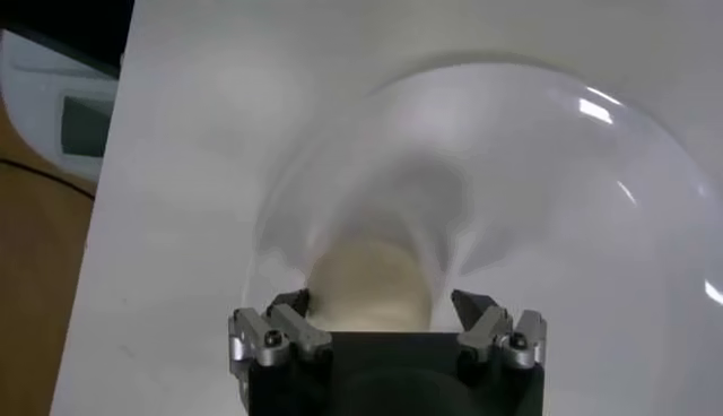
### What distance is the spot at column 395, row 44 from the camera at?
Approx. 0.270m.

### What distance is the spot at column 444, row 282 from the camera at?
Approx. 0.250m.

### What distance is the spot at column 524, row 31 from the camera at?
Approx. 0.268m.

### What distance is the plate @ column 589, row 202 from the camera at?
Approx. 0.252m.

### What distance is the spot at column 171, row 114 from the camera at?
Approx. 0.267m.

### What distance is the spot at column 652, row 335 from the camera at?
Approx. 0.244m.

